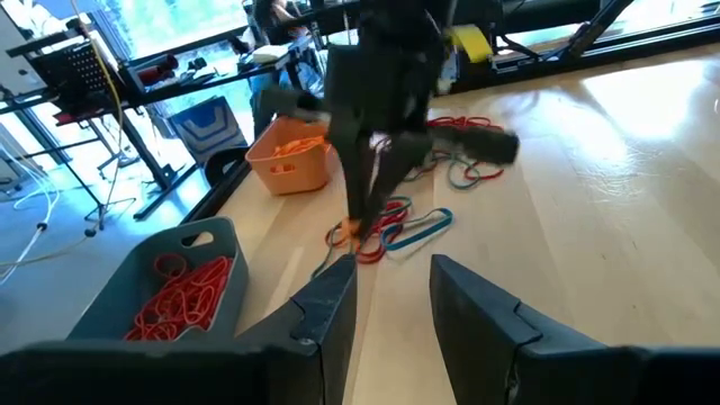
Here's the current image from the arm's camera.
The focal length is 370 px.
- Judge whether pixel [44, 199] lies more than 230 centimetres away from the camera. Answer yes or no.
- Yes.
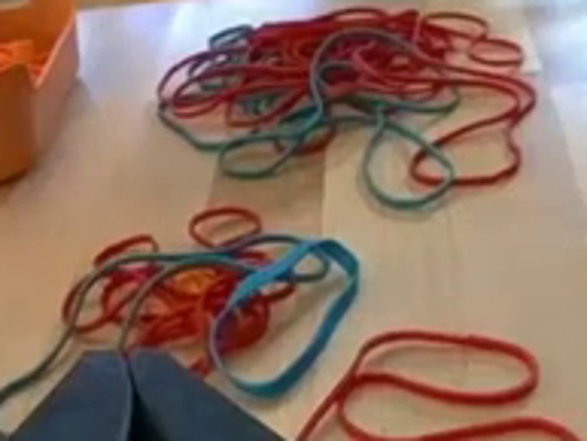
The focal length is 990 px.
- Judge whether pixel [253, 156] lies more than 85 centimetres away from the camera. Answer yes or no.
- No.
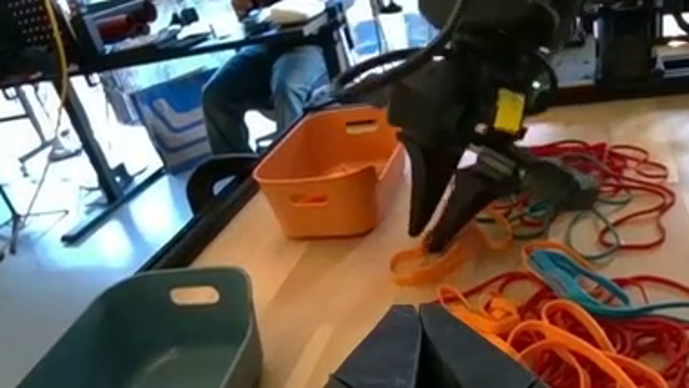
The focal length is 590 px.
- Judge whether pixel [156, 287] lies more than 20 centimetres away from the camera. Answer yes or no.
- Yes.
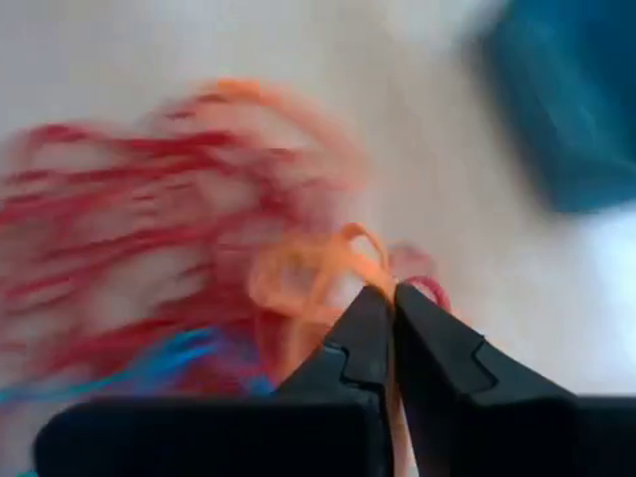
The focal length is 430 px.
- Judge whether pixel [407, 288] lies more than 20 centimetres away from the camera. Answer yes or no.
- No.
